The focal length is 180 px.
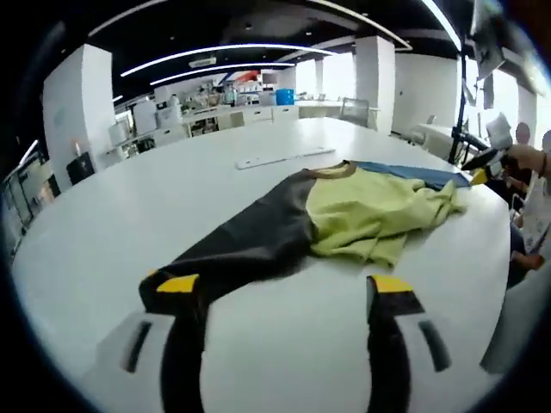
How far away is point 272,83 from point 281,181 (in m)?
5.128

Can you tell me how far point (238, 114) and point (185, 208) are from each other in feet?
7.469

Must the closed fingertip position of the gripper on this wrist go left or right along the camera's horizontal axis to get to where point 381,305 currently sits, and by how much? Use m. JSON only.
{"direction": "right", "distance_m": 0.053}

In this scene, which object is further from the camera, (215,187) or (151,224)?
(215,187)

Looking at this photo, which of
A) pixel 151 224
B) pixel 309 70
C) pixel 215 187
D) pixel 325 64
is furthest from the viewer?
pixel 309 70

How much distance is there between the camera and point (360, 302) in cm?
15.3

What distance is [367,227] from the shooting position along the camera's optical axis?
0.746ft

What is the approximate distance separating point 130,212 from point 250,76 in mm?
7107

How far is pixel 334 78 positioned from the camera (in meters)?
4.666

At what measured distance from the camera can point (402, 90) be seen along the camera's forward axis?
11.142 ft

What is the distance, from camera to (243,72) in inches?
210.44

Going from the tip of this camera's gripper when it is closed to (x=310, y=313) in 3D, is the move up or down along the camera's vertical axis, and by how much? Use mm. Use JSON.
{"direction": "down", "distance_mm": 54}

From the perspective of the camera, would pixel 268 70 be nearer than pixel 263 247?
No

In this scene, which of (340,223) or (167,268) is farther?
(340,223)

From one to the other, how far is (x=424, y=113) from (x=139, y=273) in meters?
5.302

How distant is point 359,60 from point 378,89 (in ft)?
3.221

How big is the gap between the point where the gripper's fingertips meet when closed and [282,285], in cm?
6.6

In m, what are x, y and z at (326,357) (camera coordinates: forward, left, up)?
(0.112, -0.038, -0.130)

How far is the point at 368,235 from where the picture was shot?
222mm

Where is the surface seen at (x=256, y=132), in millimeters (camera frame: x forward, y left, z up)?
(762, 114, 317)

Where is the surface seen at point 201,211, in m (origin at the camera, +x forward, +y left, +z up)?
(0.295, 0.141, -0.012)

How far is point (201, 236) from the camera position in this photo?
0.244m

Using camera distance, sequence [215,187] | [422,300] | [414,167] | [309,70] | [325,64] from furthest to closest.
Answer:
[309,70], [325,64], [414,167], [215,187], [422,300]

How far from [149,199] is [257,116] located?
2094mm

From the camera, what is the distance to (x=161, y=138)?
1.637m

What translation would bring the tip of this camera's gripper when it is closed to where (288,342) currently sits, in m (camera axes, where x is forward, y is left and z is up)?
(0.004, -0.008, -0.071)

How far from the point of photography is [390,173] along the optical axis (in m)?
0.386
